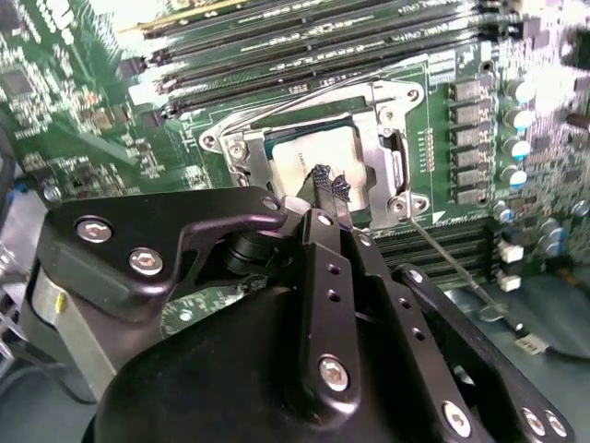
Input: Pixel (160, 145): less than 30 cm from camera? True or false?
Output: true
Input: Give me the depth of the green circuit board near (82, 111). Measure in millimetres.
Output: Around 164 mm.
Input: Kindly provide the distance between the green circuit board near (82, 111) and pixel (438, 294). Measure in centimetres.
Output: About 17 cm.
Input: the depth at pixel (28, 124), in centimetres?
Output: Roughly 17 cm.
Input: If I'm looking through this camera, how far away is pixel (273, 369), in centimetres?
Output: Approximately 7 cm.
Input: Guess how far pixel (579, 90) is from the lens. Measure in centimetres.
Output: About 16 cm.
